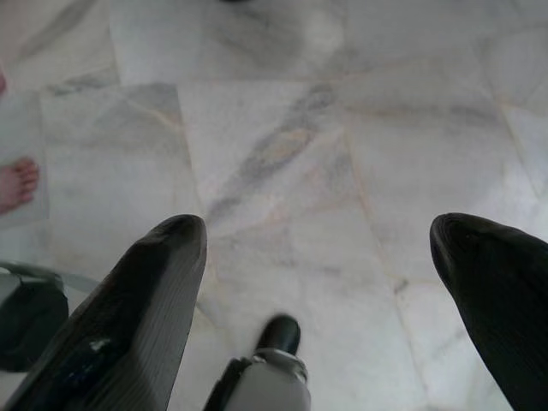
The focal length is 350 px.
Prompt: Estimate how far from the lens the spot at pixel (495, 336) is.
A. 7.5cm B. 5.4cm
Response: A. 7.5cm

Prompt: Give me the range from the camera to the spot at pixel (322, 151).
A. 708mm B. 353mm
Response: A. 708mm

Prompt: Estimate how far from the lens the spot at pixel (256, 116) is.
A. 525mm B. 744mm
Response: B. 744mm

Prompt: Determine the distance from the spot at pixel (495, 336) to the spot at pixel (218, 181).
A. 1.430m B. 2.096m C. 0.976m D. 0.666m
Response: D. 0.666m

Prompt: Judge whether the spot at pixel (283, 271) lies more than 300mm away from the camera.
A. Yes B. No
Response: A. Yes

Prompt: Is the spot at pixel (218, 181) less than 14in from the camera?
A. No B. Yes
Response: A. No

